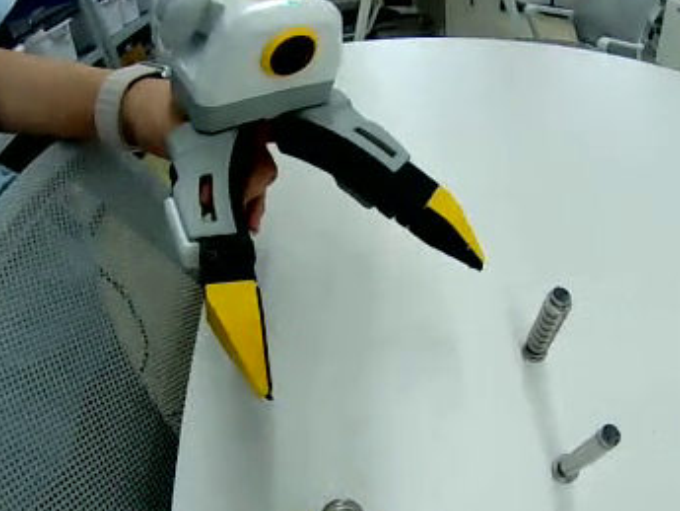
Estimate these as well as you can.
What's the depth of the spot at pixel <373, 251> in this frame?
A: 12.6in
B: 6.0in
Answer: A
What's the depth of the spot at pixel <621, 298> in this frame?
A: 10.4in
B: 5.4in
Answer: A
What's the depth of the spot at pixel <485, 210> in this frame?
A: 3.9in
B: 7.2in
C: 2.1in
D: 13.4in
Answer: D
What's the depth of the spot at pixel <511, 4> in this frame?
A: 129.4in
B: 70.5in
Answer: B
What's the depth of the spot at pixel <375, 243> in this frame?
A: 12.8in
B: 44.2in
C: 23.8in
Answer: A
